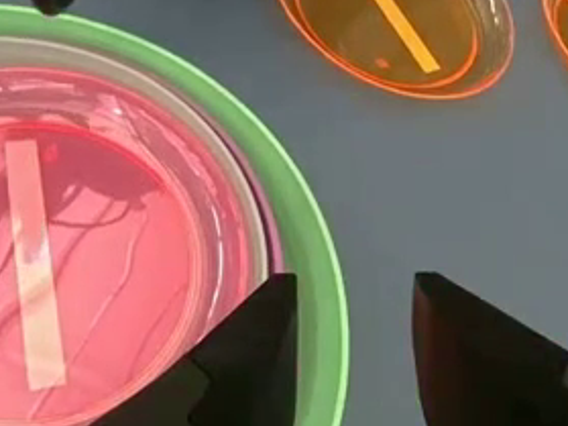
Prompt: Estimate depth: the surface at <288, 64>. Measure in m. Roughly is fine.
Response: 0.35 m

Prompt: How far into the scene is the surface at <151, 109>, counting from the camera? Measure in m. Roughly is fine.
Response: 0.28 m

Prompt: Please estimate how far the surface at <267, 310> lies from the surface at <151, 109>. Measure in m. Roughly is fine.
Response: 0.20 m

